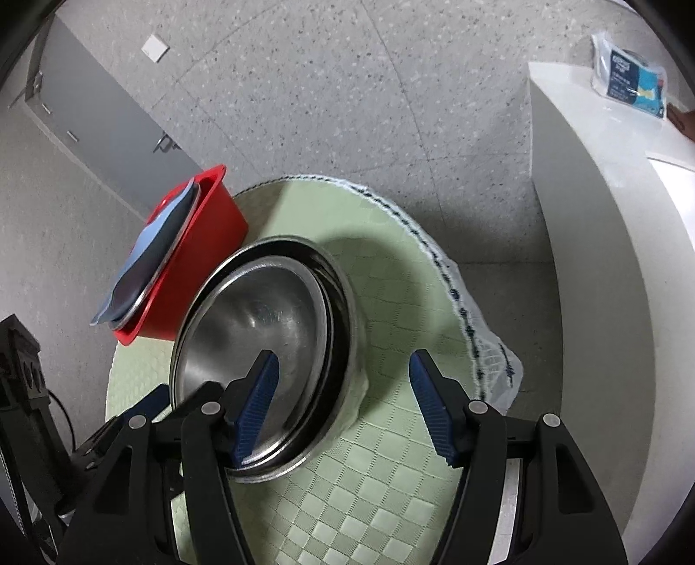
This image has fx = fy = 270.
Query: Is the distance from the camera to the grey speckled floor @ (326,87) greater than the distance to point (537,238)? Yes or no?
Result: No.
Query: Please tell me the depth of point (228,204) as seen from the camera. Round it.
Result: 10 inches or so.
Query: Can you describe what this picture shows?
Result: A gripper with two dark blue-padded fingers reaches over a round table with a green checkered cover, where nested metal bowls sit beside a red plastic container, with a speckled grey floor and a curved white counter around it.
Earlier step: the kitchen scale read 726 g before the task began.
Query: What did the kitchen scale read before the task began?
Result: It read 726 g.
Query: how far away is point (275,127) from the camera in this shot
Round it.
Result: That's 28 inches.
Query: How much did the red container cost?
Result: Can't tell from a photo.
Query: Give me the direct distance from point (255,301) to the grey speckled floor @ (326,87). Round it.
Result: Close to 26 inches.
